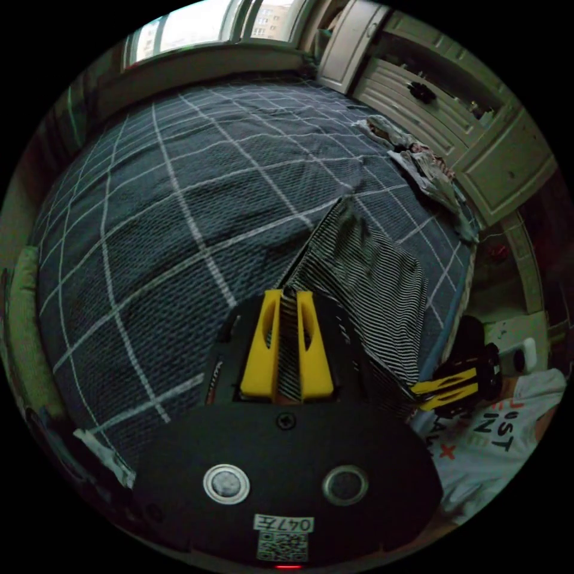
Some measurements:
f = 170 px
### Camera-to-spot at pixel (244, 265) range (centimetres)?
32.5

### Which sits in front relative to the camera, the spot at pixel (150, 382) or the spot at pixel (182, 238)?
spot at pixel (150, 382)

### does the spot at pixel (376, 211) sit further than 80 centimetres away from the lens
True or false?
False.

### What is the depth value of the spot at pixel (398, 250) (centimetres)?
43.6

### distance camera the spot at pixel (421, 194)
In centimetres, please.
59.2

